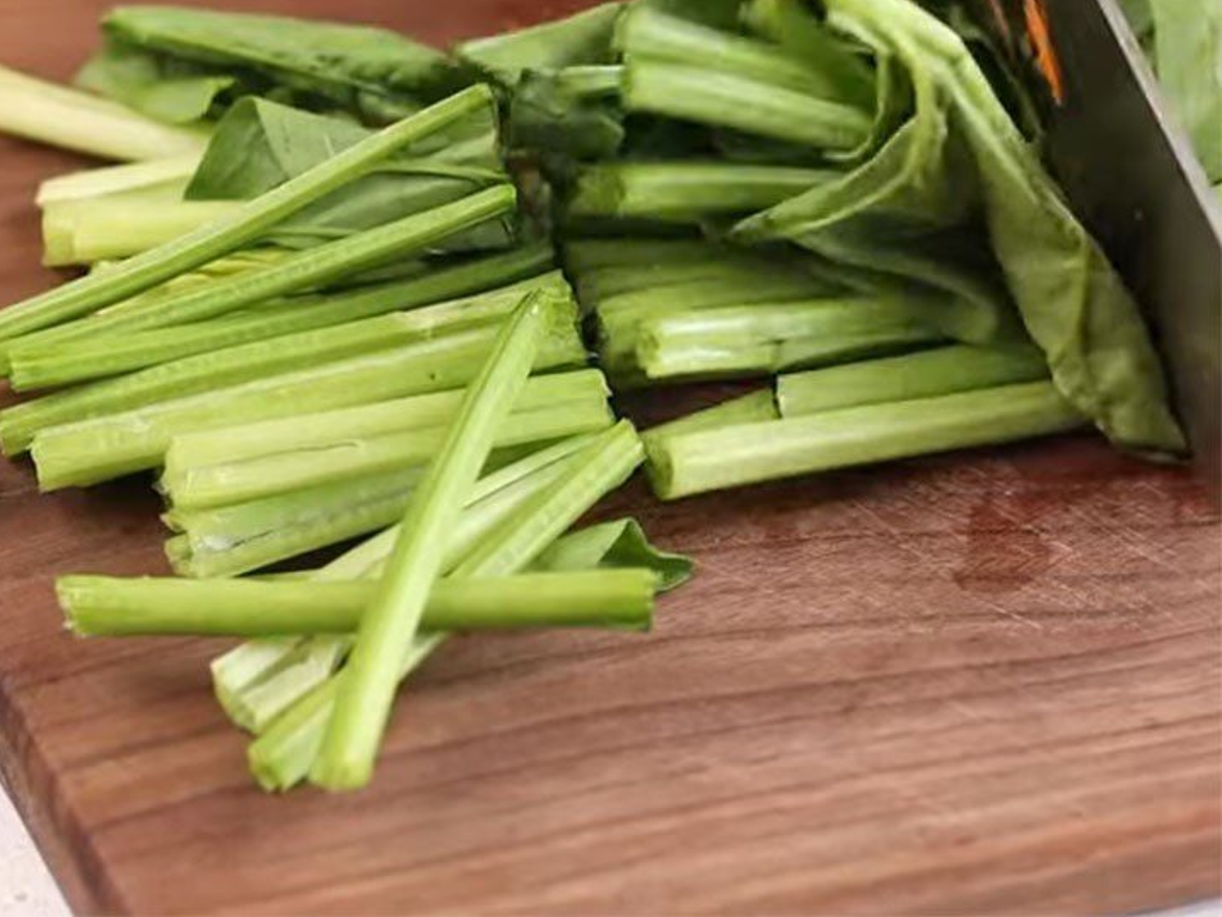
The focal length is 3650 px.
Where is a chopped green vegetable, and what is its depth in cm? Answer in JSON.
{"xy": [349, 603], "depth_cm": 34.8}
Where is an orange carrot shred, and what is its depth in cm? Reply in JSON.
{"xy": [1041, 36], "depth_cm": 38.8}
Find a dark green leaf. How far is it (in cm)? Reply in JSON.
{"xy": [1006, 204], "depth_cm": 37.2}
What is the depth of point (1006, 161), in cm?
36.9
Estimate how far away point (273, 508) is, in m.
0.37
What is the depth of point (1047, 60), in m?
0.39
